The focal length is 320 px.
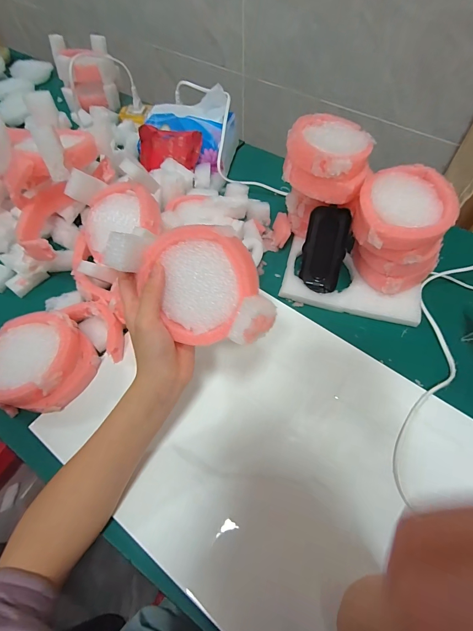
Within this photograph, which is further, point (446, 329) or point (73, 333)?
point (446, 329)

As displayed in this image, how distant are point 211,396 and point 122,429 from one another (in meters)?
0.112

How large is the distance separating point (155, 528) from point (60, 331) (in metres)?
0.222

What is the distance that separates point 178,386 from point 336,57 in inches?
24.17

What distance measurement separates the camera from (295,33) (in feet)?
1.853

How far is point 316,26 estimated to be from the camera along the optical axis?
543mm

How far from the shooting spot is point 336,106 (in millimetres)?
604

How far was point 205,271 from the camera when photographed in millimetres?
263

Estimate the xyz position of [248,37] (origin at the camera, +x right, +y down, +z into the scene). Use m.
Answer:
(0.022, -0.519, 0.609)

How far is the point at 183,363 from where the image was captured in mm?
287

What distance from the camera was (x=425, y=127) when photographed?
1.738 ft

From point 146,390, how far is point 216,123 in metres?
0.460

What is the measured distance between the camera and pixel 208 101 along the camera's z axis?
54.6 cm

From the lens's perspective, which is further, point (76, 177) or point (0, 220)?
point (0, 220)

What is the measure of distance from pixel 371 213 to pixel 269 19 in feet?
1.552

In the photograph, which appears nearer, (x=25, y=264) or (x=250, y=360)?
(x=250, y=360)

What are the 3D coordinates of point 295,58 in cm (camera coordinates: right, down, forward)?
(10.7, -46.7, 59.1)

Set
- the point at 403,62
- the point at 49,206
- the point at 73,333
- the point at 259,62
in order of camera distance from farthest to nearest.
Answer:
the point at 259,62, the point at 403,62, the point at 49,206, the point at 73,333

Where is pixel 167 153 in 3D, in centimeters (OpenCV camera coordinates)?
(-10.8, -25.4, 51.0)

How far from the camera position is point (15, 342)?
1.158ft

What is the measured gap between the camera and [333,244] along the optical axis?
42.7 centimetres

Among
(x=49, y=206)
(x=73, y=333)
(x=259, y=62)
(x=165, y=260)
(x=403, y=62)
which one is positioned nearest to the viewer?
(x=165, y=260)

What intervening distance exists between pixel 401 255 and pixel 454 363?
150 mm
